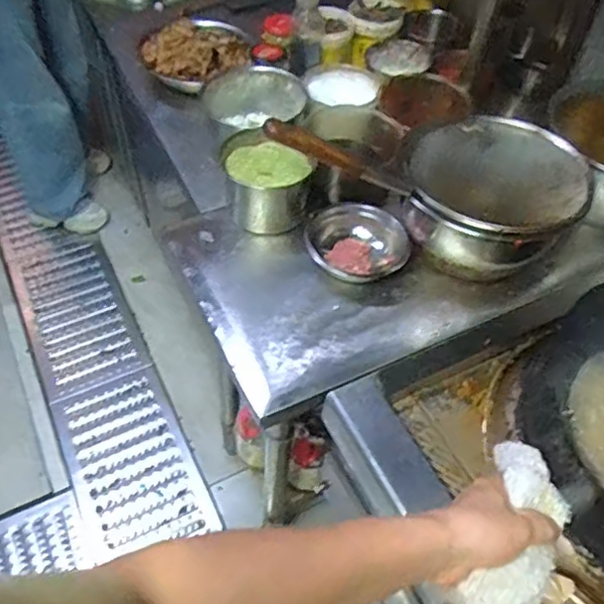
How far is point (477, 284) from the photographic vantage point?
90.1 cm

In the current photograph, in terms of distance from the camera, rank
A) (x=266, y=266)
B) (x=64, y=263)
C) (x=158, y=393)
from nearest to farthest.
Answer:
(x=266, y=266), (x=158, y=393), (x=64, y=263)

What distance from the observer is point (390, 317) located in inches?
34.95

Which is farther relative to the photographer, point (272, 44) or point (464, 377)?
point (272, 44)

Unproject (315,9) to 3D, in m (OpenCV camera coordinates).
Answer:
(0.025, -0.541, 1.094)

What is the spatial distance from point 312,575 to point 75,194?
1.851m

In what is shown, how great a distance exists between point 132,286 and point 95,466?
54.6cm

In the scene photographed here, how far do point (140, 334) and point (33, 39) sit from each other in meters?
0.986

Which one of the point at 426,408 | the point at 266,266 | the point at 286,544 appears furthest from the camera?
the point at 266,266

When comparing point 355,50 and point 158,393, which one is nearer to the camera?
point 355,50

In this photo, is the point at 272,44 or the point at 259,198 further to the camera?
the point at 272,44

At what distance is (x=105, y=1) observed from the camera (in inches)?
63.58

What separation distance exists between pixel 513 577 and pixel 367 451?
0.313 m

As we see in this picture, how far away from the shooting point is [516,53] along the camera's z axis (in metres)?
1.202

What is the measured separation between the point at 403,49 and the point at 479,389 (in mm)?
715

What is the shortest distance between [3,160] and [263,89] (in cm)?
127.4

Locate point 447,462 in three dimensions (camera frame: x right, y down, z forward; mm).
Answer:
(196, 216, 798)

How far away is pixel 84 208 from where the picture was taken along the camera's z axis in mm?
2005

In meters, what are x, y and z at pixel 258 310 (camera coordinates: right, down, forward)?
(-0.064, 0.012, 0.874)

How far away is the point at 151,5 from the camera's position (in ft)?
4.783

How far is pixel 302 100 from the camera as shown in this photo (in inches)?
42.09

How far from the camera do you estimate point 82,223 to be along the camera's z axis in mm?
1977

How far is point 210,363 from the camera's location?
164.8 cm
